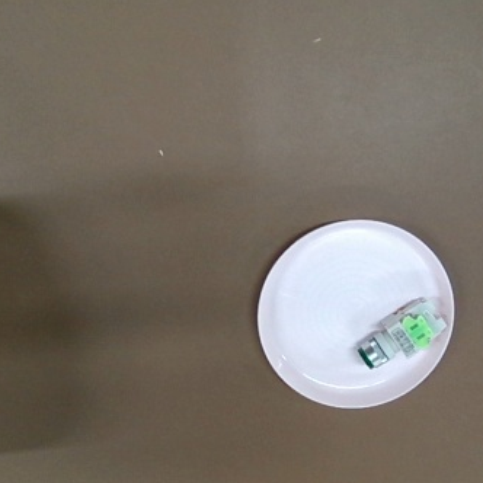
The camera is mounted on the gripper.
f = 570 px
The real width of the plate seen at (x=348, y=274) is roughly 185 mm.
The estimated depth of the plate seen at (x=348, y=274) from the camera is 533 mm.
